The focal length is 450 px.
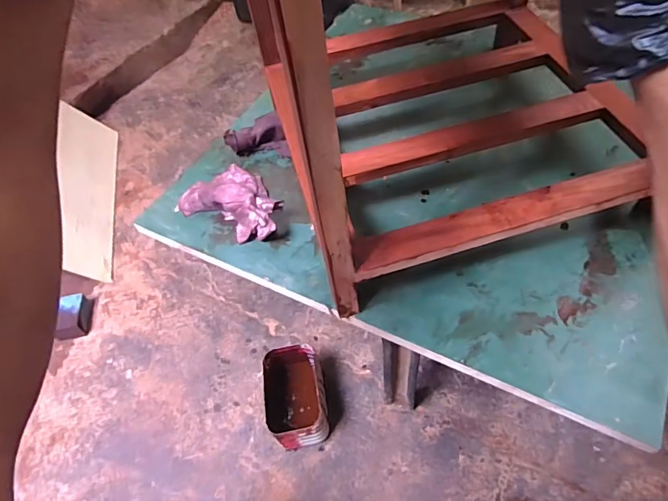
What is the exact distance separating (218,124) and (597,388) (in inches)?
54.63

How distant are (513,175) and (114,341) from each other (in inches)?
37.87

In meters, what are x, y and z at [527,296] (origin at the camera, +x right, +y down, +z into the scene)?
(0.224, 0.053, 0.513)

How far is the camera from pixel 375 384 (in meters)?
0.959

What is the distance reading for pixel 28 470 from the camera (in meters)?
0.959

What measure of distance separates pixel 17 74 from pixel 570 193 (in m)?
0.489

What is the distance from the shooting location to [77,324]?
3.652ft

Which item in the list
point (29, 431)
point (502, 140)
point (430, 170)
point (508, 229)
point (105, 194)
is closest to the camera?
point (508, 229)

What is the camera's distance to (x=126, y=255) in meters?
1.251

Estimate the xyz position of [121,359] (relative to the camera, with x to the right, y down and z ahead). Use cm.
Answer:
(-48.8, 25.2, 107.0)

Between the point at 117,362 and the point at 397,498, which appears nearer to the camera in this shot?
the point at 397,498

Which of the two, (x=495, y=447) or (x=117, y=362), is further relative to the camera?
(x=117, y=362)

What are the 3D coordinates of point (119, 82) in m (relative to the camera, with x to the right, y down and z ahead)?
(-0.826, -0.648, 1.809)

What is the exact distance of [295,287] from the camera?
22.12 inches

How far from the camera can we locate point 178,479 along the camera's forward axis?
0.906m

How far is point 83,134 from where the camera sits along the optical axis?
1346mm

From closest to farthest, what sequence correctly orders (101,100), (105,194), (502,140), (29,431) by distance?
(502,140) → (29,431) → (105,194) → (101,100)

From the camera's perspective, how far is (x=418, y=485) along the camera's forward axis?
2.736ft

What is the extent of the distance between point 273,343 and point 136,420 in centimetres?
32.4

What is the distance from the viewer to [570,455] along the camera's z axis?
2.691 feet

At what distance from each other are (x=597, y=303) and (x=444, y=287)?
0.171 m

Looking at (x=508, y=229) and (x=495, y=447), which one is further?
(x=495, y=447)

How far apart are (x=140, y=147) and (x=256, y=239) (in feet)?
3.577
